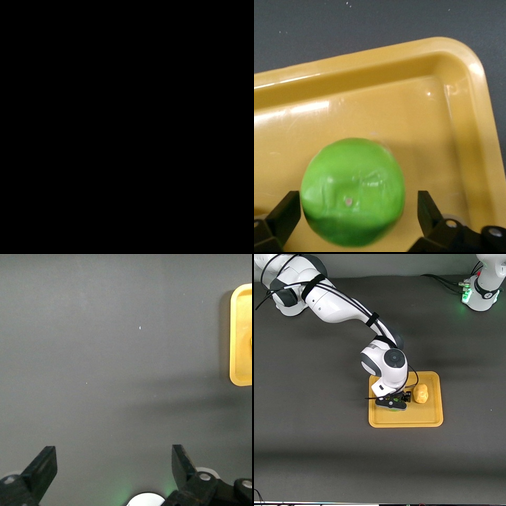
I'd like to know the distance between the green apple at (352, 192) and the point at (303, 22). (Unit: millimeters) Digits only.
165
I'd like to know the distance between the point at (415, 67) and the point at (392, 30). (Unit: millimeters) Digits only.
48
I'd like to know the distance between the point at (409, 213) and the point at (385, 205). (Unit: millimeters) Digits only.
79
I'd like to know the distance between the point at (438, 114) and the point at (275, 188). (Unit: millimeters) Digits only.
167
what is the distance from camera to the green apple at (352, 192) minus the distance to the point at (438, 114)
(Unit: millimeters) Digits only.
-72
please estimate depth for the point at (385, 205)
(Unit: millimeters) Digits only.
121
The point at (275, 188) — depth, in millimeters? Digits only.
183
